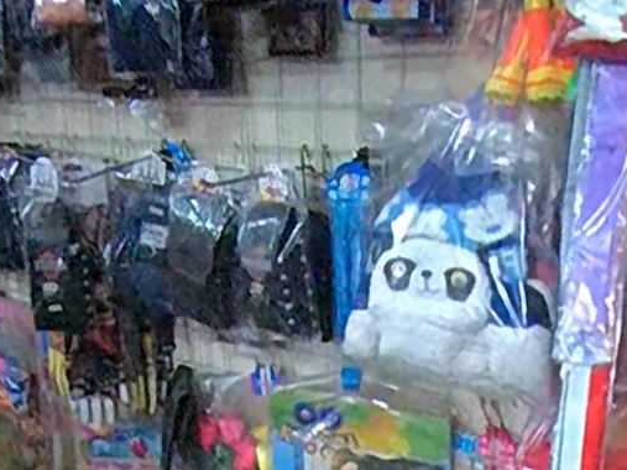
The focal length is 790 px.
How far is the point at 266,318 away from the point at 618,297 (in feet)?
1.456

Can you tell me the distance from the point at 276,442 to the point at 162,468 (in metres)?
0.252

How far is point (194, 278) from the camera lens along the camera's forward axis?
109.3 centimetres

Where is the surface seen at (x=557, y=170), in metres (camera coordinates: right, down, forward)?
(0.235, -0.063, 0.772)

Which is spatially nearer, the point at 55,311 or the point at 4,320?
the point at 55,311

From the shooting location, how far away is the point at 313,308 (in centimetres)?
95.0

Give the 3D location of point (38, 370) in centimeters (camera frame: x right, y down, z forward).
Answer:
(-47.6, 23.5, 135.5)

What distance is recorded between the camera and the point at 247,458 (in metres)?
1.140

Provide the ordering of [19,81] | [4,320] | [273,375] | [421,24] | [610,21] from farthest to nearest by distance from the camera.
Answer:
[4,320]
[19,81]
[273,375]
[421,24]
[610,21]

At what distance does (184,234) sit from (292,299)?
0.189 m

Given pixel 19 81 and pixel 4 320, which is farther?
pixel 4 320

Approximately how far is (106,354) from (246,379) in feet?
0.814

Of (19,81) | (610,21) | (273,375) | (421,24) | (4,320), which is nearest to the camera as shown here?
(610,21)

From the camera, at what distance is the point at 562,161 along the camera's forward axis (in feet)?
2.513

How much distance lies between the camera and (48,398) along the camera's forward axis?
1.428 m

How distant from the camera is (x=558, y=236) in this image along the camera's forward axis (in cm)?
76.5

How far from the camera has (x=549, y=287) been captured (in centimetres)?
76.3

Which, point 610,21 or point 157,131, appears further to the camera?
point 157,131

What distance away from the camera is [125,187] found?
110.6 cm

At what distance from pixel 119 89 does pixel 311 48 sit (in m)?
0.293

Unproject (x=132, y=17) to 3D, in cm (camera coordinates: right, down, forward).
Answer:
(-21.1, -25.4, 91.8)

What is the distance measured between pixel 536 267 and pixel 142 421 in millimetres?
732

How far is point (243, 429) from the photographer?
1.129 m
